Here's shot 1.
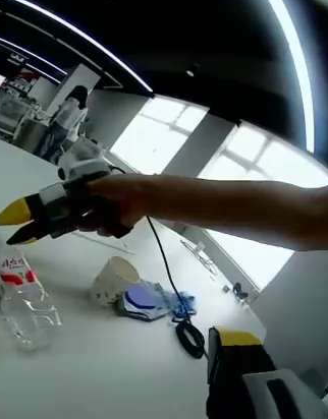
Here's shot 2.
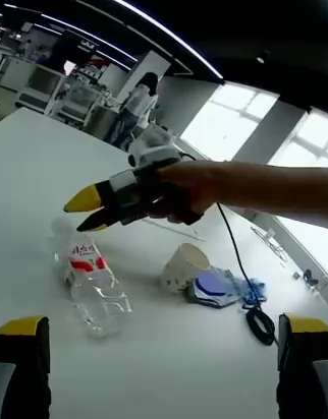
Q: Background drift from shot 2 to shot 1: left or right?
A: Left
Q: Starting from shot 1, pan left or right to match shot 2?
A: Left
